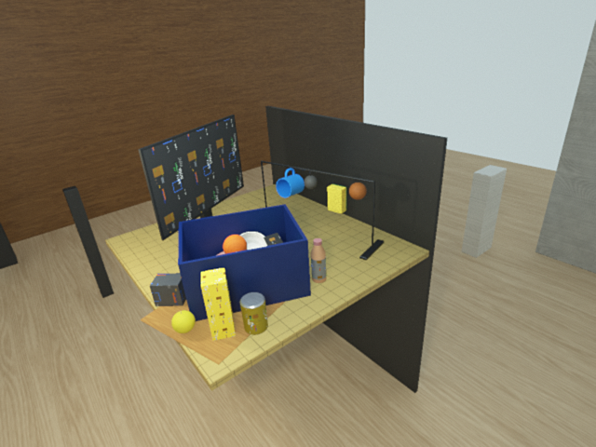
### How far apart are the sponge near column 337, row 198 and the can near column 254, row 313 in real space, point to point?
0.60 m

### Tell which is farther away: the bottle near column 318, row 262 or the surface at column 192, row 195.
the surface at column 192, row 195

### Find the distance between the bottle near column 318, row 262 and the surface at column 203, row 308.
0.41 m

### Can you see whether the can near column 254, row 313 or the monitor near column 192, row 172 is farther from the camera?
the monitor

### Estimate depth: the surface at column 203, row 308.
1.21 m

